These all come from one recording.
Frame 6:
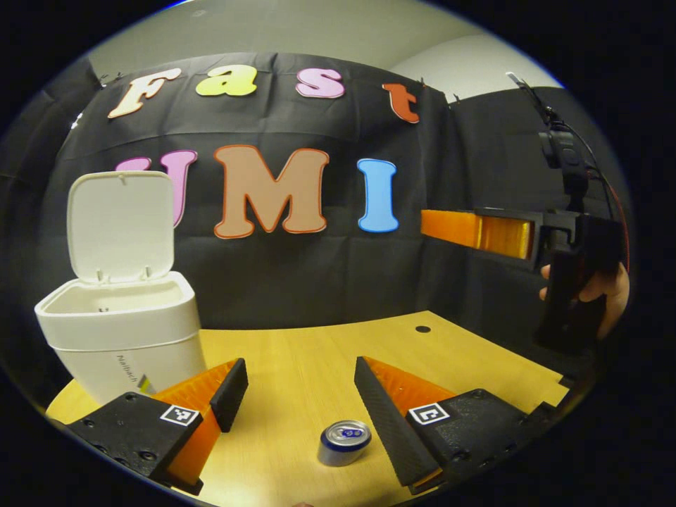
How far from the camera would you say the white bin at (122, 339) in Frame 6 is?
About 114 mm from the camera.
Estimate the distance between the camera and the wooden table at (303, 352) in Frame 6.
Looks like 518 mm.
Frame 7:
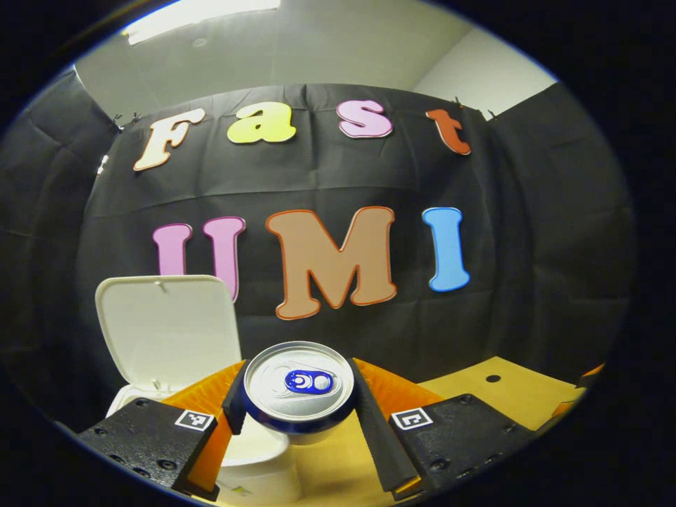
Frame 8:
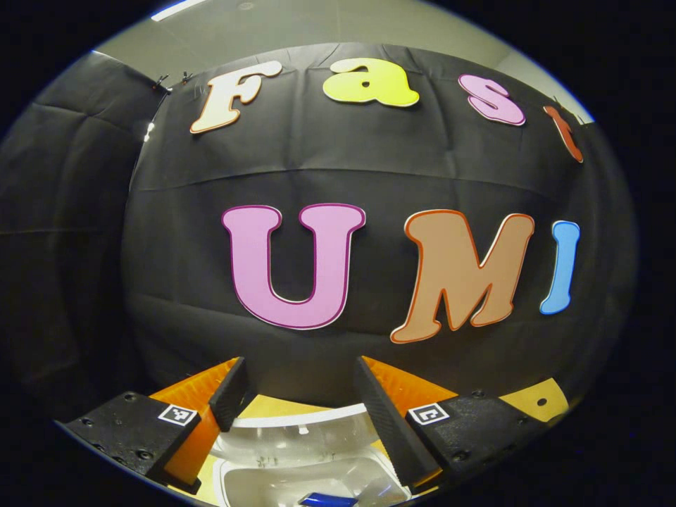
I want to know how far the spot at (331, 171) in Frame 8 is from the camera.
Estimated at 402 mm.
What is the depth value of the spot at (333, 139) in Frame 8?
Its depth is about 402 mm.
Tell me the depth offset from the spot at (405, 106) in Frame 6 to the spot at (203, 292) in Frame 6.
My estimate is -123 mm.
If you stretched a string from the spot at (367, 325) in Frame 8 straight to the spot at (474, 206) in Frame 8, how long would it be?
Approximately 344 mm.
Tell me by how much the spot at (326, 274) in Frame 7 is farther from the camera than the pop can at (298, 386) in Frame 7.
Roughly 443 mm farther from the camera.
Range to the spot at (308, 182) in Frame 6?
It's roughly 615 mm from the lens.
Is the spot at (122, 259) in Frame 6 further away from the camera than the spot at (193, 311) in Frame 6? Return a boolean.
true
